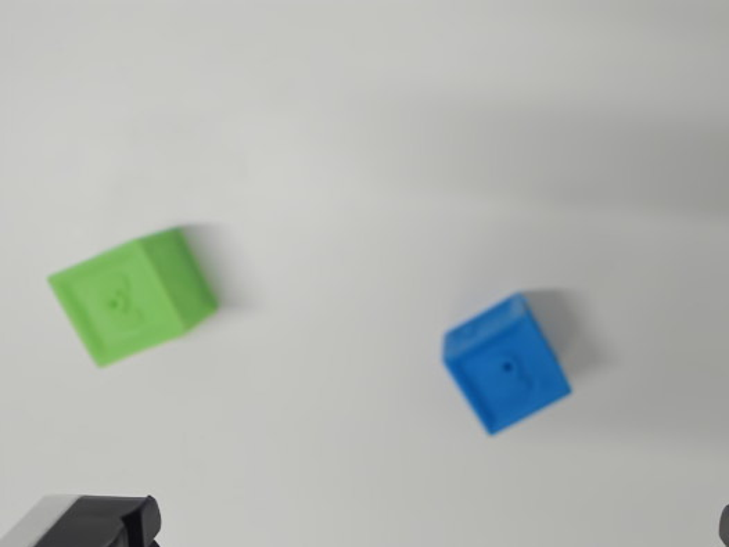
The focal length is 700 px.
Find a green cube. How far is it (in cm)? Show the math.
Location: (135, 295)
Opposite edges: (73, 324), (202, 268)
Size in the image = √((202 - 73)² + (324 - 268)²) = 141 px
True size ≈ 7.6 cm
Depth = focal length × true size / size in the image = 700 × 7.6 / 141 = 37.7 cm
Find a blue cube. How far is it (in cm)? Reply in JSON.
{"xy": [506, 363], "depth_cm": 38.6}
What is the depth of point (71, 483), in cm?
46.2
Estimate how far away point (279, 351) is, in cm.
43.5
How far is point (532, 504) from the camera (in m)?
0.459
